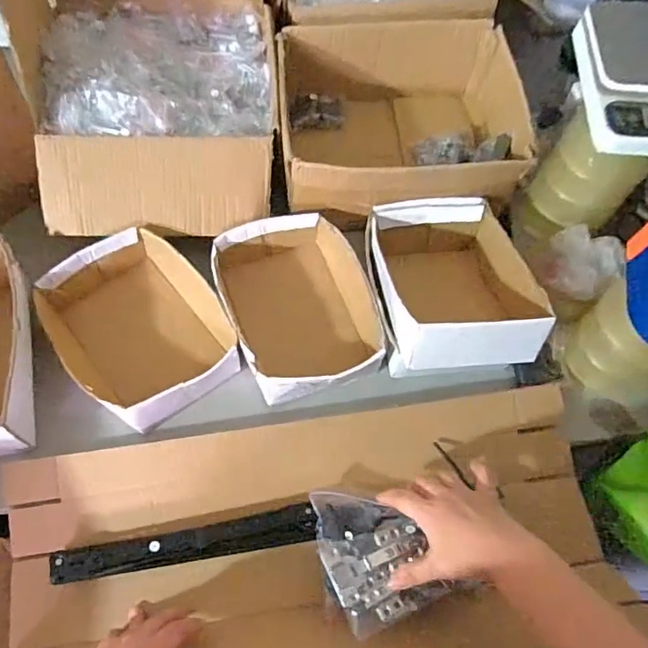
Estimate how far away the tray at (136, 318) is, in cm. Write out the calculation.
Opposite edges: (85, 247), (188, 406)
Real size ≈ 24.7 cm
Apparent size = sqrt((188 - 85)^2 + (406 - 247)^2) = 189 px
Focal length ≈ 530 px
Distance = focal length * real size / apparent size = 530 * 24.7 / 189 = 69.3 cm
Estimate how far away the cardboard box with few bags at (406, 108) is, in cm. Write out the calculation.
Opposite edges: (278, 125), (532, 125)
Real size ≈ 37.1 cm
Apparent size = 532 - 278 = 254 px
Distance = focal length * real size / apparent size = 530 * 37.1 / 254 = 77.4 cm
